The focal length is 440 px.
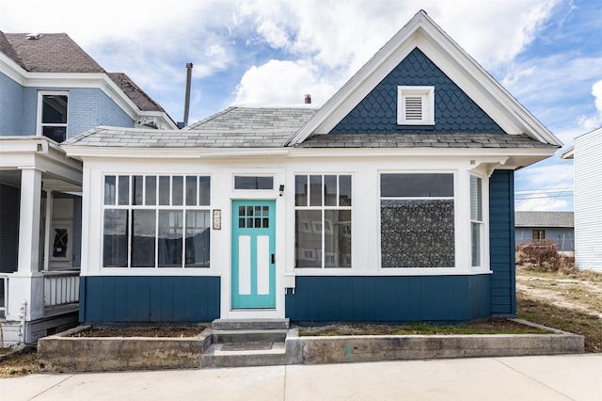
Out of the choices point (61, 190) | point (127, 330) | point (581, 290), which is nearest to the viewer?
point (127, 330)

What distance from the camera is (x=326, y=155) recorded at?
7930mm

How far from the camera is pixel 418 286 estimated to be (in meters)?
7.90

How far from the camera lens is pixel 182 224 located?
804 cm

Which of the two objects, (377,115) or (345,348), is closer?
(345,348)

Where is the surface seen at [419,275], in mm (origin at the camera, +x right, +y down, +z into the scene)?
(2135, 1352, 7926)

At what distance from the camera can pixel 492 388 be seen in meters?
5.30

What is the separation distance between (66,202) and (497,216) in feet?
35.7

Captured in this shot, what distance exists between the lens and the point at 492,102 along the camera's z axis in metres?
8.44

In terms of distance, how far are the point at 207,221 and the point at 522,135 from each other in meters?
6.17

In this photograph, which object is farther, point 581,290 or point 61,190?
point 581,290

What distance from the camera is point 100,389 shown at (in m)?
5.61

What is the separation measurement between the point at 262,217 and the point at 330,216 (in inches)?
49.0

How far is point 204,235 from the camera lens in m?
8.01

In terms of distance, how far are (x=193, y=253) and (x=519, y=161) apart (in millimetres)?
6473

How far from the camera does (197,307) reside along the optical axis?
7.88 metres

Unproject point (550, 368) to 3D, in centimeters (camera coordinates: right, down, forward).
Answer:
(343, 231, 602)

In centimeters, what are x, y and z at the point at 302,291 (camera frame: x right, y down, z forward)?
(3, 163, 789)

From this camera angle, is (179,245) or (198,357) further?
(179,245)

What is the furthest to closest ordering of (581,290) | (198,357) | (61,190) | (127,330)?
1. (581,290)
2. (61,190)
3. (127,330)
4. (198,357)

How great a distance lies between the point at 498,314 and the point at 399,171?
12.0 ft

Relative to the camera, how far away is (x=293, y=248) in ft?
26.0

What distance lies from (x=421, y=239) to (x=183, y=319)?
4.55m
